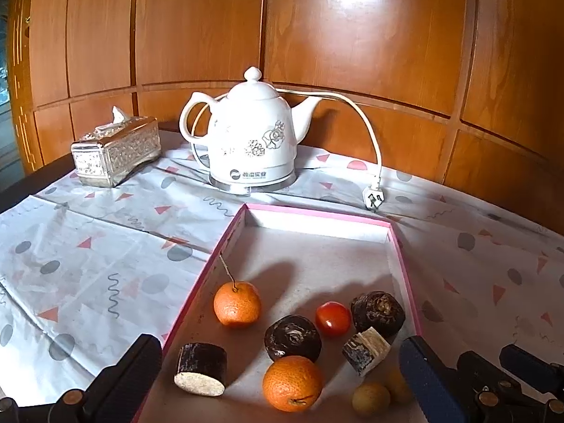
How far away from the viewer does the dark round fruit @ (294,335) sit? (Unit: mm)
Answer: The depth is 204 millimetres.
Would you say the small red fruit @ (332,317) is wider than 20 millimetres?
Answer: yes
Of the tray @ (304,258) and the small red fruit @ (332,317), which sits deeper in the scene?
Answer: That's the tray.
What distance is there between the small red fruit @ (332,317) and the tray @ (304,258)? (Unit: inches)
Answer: Straight line: 4.0 inches.
